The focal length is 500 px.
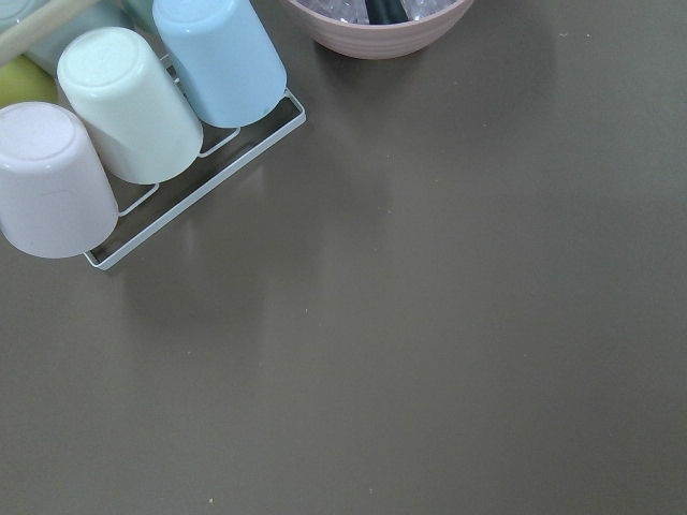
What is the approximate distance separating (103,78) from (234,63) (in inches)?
3.10

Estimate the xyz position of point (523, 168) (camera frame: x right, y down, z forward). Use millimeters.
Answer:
(156, -80, 435)

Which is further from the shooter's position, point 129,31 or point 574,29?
point 574,29

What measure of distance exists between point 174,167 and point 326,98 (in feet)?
0.565

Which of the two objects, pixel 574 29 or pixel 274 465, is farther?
pixel 574 29

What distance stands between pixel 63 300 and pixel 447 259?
32.8cm

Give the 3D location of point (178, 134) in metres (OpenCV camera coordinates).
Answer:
(-0.111, -0.084, 0.334)

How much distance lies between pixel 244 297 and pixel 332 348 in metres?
0.085

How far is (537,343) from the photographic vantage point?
1.318 ft

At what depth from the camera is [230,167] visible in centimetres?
43.5

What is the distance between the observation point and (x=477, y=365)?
1.312ft

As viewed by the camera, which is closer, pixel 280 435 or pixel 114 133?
pixel 114 133

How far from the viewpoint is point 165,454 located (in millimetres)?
395

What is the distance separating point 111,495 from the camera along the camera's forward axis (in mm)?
390

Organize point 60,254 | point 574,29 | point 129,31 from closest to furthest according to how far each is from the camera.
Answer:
point 129,31 < point 60,254 < point 574,29

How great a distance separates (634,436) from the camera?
38.3 cm

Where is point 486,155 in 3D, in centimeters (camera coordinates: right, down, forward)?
(12.5, -9.3, 43.9)

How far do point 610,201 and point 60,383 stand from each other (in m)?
0.485

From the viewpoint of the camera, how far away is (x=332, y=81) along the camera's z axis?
1.512ft

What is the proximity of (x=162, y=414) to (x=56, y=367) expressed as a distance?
10.0cm

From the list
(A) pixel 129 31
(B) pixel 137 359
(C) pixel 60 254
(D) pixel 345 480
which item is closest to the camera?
(A) pixel 129 31

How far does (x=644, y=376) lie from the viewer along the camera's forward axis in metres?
0.393

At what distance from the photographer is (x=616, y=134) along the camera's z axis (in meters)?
0.438
